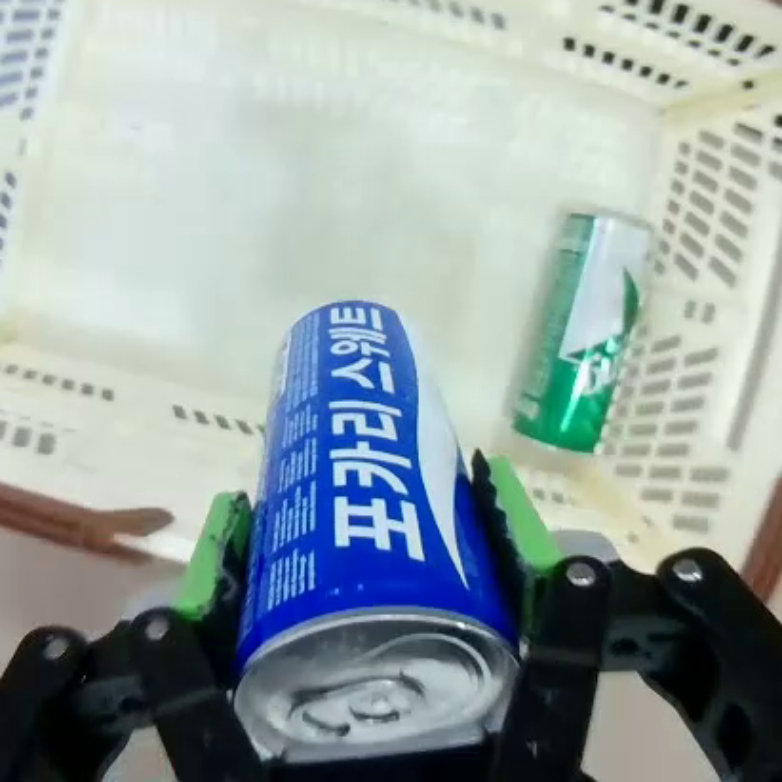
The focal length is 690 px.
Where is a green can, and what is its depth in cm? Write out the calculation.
Location: (586, 333)
Edges: (548, 446), (616, 216)
Size in the image = sqrt((616 - 548)**2 + (446 - 216)**2) = 240 px
Physical size ~ 13.1 cm
Depth = focal length * physical size / size in the image = 690 * 13.1 / 240 = 37.7 cm
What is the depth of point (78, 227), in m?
0.390
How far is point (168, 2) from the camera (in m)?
0.371
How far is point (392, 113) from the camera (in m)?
0.383
